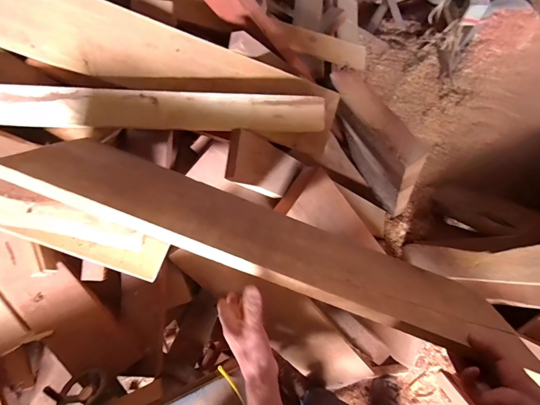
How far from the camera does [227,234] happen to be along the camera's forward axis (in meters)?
0.56

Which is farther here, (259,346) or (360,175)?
(360,175)

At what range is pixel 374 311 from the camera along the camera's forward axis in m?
0.51

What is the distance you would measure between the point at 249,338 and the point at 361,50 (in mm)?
1169

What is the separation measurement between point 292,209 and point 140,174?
37.1cm

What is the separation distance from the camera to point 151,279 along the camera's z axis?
70.9 centimetres

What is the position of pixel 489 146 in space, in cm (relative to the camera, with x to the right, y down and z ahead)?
(95.8, -23.9, 138.9)

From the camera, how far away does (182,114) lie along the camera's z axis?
0.75 metres

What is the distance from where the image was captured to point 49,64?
0.74 m

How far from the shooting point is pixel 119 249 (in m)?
0.70

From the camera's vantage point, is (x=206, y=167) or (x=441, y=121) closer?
(x=206, y=167)

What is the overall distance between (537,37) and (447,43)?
306 millimetres

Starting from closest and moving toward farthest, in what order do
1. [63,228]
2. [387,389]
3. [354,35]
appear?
[63,228] < [387,389] < [354,35]

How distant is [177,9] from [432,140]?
3.928 ft

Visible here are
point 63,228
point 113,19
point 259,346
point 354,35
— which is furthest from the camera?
point 354,35

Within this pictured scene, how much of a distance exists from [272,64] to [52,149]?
0.55 metres

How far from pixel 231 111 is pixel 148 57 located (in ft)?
0.77

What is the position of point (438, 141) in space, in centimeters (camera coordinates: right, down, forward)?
(78.4, -27.6, 147.7)

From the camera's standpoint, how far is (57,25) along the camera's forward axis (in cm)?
73.9

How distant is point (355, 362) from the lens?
1.09 m

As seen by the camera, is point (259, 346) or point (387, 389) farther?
point (387, 389)

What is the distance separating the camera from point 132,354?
744 mm

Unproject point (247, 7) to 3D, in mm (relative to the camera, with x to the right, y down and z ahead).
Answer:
(-57, -490, 833)
